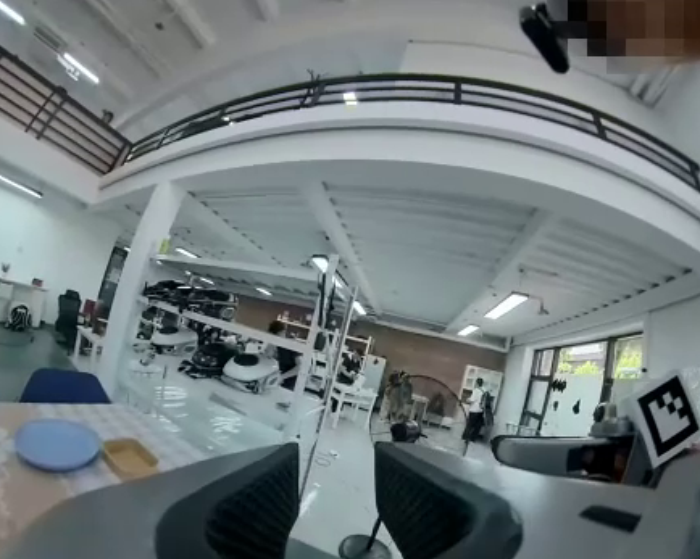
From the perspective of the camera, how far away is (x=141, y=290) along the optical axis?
1899 mm

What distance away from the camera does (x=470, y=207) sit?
2.057 metres

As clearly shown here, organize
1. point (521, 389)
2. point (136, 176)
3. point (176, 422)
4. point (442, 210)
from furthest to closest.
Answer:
point (521, 389) > point (136, 176) > point (442, 210) > point (176, 422)

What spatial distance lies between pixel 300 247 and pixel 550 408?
18.551 feet

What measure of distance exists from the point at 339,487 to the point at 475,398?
3.597m

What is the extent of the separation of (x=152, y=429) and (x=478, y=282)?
3.802 metres

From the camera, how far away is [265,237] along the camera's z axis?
153.81 inches

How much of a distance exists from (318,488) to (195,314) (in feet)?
6.699

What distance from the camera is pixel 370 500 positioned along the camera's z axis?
1.819m

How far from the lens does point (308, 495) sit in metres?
1.700

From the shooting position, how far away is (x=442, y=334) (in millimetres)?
4947

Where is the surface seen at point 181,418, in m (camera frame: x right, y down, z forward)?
(-1.327, 1.037, 1.443)

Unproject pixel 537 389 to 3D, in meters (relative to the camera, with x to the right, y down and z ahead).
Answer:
(4.111, 2.166, 4.186)

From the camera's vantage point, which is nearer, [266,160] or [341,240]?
[266,160]

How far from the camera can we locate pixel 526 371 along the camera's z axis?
447.1cm

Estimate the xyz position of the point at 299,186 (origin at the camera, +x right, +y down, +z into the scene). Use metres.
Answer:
(-0.433, -0.829, 2.103)

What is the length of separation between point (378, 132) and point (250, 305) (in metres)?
5.379

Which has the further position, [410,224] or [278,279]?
[410,224]

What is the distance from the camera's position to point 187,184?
220.6cm

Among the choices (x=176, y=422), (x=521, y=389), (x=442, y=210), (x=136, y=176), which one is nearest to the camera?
(x=176, y=422)

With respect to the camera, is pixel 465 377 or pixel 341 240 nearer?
pixel 341 240

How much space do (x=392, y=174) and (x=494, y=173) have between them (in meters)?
0.640

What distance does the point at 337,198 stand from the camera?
249.0 cm
